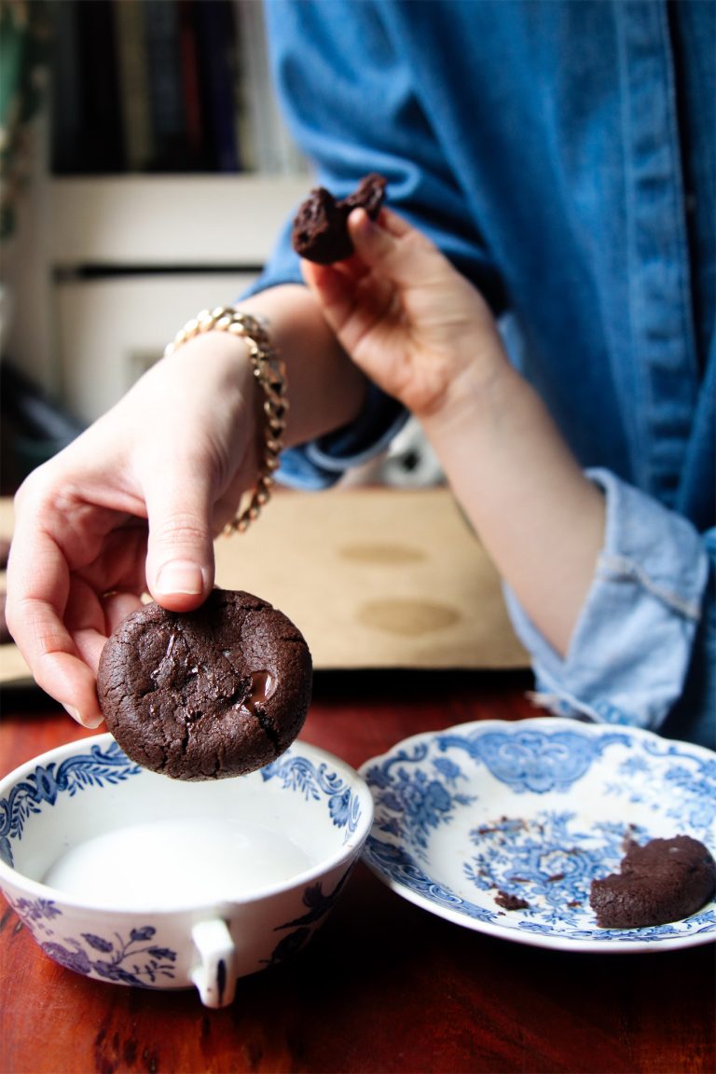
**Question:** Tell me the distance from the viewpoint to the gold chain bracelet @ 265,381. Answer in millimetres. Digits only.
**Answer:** 485

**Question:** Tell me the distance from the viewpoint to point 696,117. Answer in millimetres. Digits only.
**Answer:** 519

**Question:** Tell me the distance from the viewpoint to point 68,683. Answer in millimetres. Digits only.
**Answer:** 390

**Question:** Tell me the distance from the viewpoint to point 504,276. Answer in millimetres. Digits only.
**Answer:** 577

